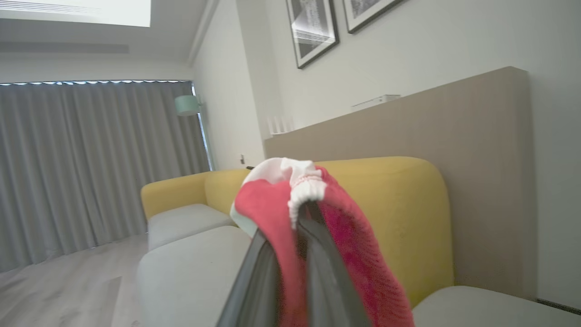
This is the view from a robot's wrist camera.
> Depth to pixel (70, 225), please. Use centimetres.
Somewhere near 257.5 centimetres.
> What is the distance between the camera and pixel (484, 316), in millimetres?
It's about 426 millimetres away.
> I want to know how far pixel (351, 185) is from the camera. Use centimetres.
About 73.4 centimetres.
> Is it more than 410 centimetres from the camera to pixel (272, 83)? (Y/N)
N
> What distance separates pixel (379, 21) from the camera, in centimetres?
110.6 centimetres.
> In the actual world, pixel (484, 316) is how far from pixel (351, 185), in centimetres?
The distance is about 44.1 centimetres.
